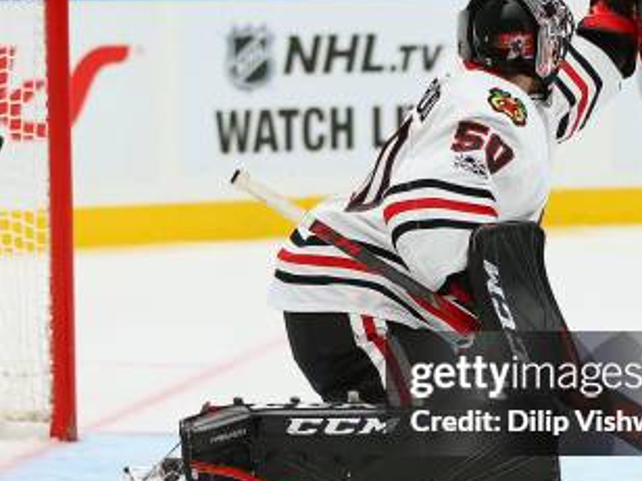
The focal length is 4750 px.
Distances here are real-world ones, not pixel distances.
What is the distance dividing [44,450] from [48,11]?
97 centimetres

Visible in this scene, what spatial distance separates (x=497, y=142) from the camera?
7680 mm

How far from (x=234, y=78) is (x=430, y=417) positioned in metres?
9.30

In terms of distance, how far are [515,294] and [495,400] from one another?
24 cm

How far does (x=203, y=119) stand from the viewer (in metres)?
16.9

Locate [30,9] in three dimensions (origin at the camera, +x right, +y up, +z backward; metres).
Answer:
(-0.83, 0.66, -13.50)

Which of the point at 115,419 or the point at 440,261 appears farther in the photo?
the point at 115,419

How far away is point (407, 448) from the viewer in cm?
772

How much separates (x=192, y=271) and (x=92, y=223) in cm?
128

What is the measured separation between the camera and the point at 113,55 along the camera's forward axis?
16526 millimetres

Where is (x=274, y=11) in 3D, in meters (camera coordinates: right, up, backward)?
(-0.17, 0.82, -17.08)

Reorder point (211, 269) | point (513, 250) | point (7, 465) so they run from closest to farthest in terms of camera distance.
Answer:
1. point (513, 250)
2. point (7, 465)
3. point (211, 269)

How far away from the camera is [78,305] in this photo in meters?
14.0

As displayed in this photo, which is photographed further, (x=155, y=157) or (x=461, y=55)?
(x=155, y=157)

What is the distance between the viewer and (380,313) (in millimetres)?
8111

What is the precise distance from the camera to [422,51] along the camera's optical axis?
56.8 ft

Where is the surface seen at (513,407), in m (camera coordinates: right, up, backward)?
(0.31, -0.27, -7.75)

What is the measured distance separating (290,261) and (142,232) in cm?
846

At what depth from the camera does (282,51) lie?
1709cm

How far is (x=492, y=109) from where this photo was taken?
7.71m

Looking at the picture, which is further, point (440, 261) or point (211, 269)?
point (211, 269)

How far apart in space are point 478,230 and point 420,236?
0.48 feet

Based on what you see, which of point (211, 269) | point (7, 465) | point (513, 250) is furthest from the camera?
point (211, 269)
